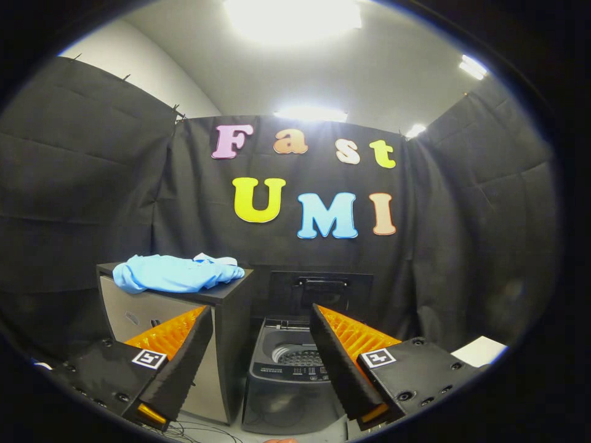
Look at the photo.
Operator: How far from the camera would you say the dark cabinet near (229, 332) is?
Robot: 38.2 cm.
Operator: The spot at pixel (249, 146) is how far from the camera?
Robot: 129.8 cm.
Operator: Tell me how far into the scene the spot at pixel (313, 187) sits, measured from the camera.
Robot: 126.9 cm.
Operator: Looking at this photo, what's the depth of the clothes near (176, 272)?
Robot: 36.5 cm.
Operator: The washing machine near (291, 369) vs the spot at pixel (291, 240): is the first one farther from the camera? (Y/N)
Robot: N.
